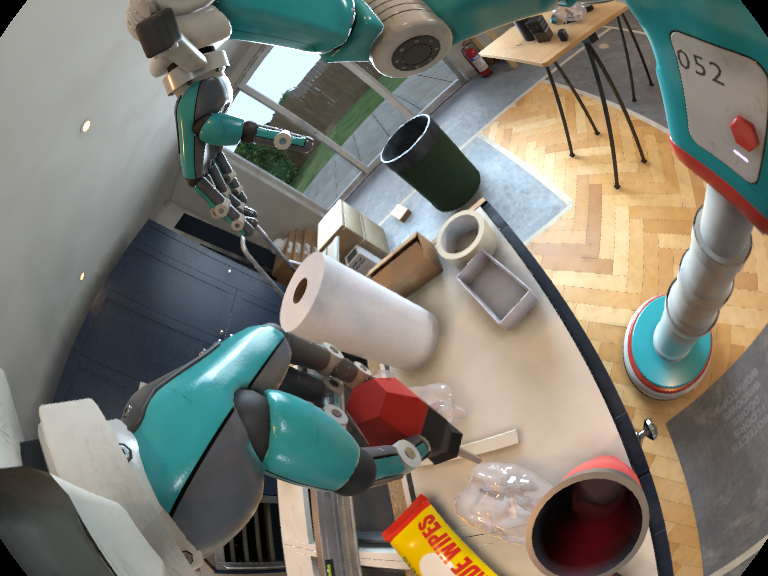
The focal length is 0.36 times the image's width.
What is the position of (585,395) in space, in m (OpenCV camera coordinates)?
(0.259, 0.138, 0.271)

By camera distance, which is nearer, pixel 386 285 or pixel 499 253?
pixel 499 253

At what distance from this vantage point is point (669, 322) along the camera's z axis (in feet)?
1.316

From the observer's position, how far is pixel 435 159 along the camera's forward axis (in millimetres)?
1593

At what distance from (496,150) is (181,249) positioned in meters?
2.933

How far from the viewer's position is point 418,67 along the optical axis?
0.209 metres

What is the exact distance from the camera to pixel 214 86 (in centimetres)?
11.0

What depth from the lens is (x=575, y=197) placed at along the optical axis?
1215 mm

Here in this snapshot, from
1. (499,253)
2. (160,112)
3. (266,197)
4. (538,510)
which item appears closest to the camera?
(538,510)

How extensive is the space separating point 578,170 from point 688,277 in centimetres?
130.8

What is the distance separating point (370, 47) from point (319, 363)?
24.6 cm

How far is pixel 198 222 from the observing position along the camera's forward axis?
3.168 metres

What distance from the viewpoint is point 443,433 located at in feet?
0.367

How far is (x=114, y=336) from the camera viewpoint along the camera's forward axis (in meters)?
1.286

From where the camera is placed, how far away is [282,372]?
0.067 meters

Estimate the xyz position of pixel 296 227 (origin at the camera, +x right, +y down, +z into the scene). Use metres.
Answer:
(-1.258, -0.870, 3.776)

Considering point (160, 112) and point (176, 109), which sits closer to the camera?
point (176, 109)

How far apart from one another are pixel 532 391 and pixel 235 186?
1.380ft

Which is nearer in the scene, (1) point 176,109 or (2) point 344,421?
(2) point 344,421

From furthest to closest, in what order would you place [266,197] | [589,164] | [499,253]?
[266,197]
[589,164]
[499,253]

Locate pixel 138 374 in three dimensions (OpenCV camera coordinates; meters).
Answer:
(-1.693, 0.596, 1.306)

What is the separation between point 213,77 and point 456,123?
113.49 inches

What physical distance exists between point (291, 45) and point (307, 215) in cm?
374.9
